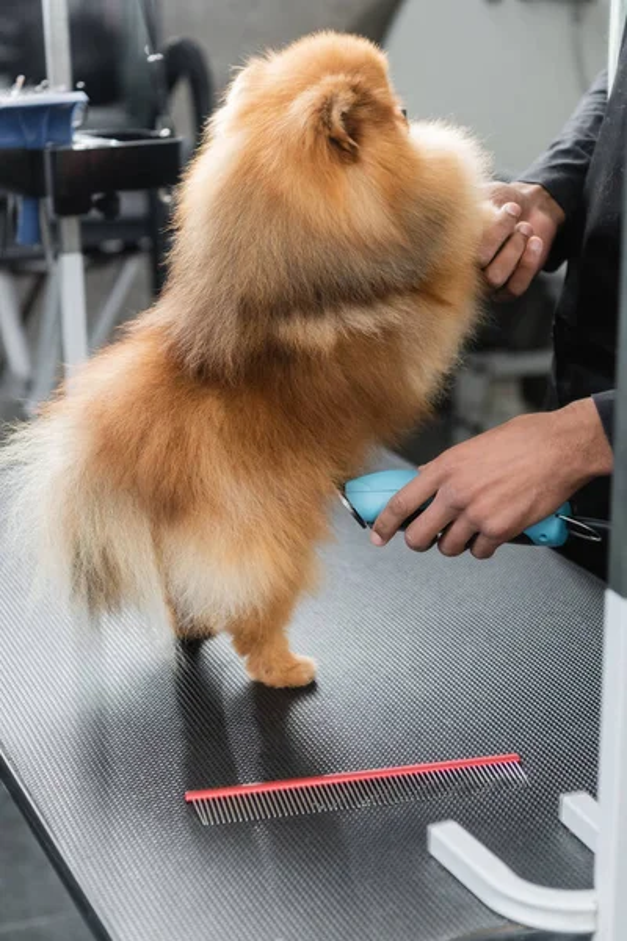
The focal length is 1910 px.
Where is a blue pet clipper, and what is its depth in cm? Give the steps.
Location: (394, 482)
Edge pixels: (340, 491), (598, 535)
Size in the image = sqrt((598 - 340)^2 + (535 - 491)^2) = 262 px
Actual size ≈ 16.0 cm
Distance = focal length * actual size / size in the image = 1910 * 16.0 / 262 = 116.6 cm
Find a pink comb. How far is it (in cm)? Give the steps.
Location: (355, 789)
Edge pixels: (188, 802), (521, 767)
Size in the image = sqrt((521 - 188)^2 + (802 - 767)^2) = 335 px
Actual size ≈ 19.7 cm
Distance = focal length * actual size / size in the image = 1910 * 19.7 / 335 = 112.3 cm
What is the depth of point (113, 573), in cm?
117.9
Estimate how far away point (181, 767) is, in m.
1.16
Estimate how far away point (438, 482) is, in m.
1.15
